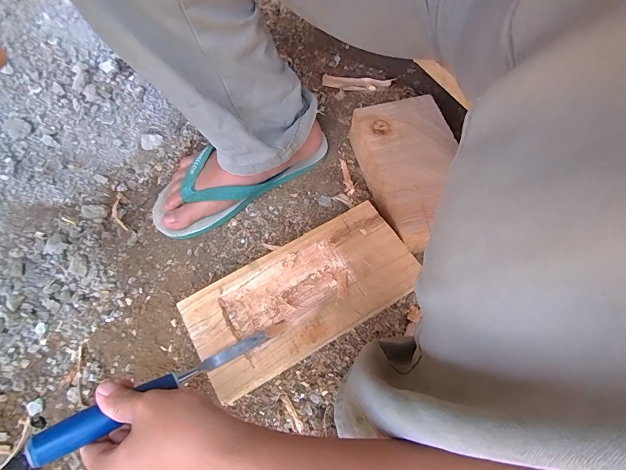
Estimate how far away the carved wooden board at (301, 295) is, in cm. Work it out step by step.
Edge pixels: (199, 357), (397, 236)
Physical size ≈ 26.5 cm
Size in the image = √((397 − 199)² + (357 − 236)²) = 232 px
Focal length ≈ 360 px
Depth = focal length × physical size ÷ size in the image = 360 × 26.5 ÷ 232 = 41.1 cm
